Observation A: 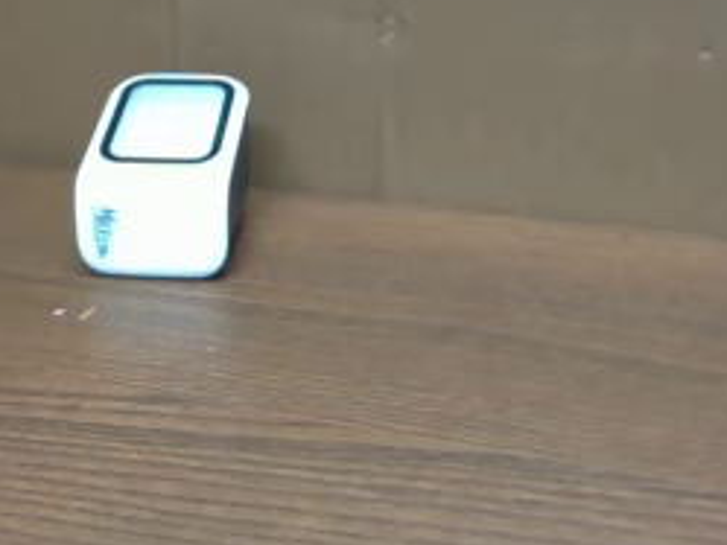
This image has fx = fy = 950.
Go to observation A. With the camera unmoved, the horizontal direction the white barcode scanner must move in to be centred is right.
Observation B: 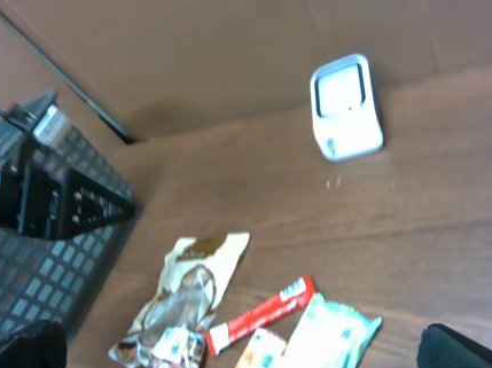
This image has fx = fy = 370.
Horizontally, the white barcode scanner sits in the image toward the right.
